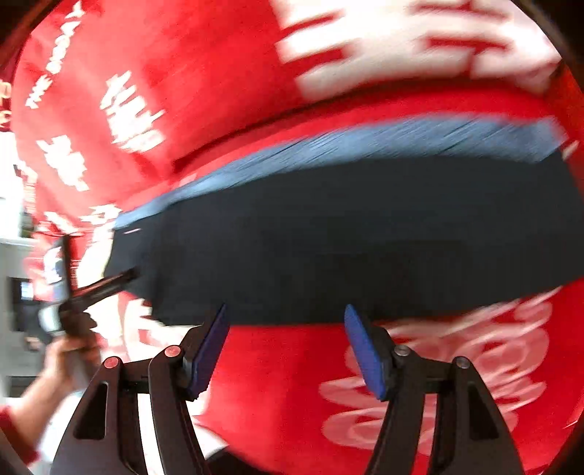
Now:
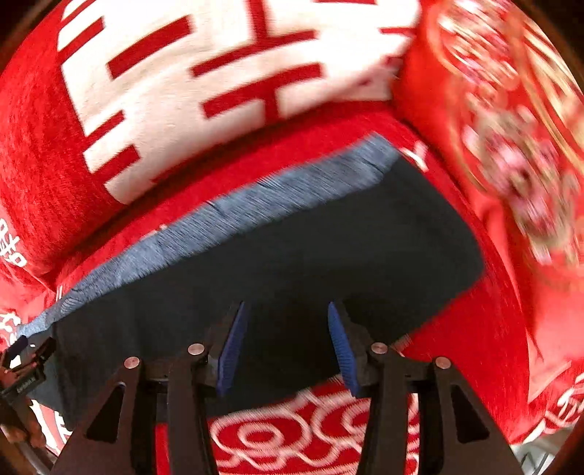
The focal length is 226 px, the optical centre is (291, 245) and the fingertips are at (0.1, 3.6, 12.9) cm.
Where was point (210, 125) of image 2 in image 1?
[420, 58]
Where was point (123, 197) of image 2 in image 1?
[312, 94]
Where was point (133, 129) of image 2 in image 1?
[348, 33]
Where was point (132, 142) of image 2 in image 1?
[342, 45]
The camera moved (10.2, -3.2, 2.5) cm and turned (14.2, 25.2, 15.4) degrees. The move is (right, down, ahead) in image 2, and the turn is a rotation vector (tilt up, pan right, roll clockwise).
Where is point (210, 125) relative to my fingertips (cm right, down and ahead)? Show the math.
Same point in image 1: (420, 58)
Lens distortion: too large to triangulate
Estimated depth ≈ 19.1 cm
Right of the camera ≈ -8.0 cm
Down from the camera ≈ -11.9 cm
Offset = (right, down, depth) - fingertips = (-8.0, -11.9, 19.1) - (0.1, 3.6, 12.9) = (-8.1, -15.5, 6.2) cm
Between the fingers? no
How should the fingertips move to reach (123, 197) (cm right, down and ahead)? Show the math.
Same point in image 1: (312, 94)
Lens distortion: too large to triangulate
Estimated depth ≈ 20.3 cm
Right of the camera ≈ -19.3 cm
Down from the camera ≈ -5.6 cm
Offset = (right, down, depth) - fingertips = (-19.3, -5.6, 20.3) - (0.1, 3.6, 12.9) = (-19.4, -9.2, 7.4) cm
Between the fingers? no
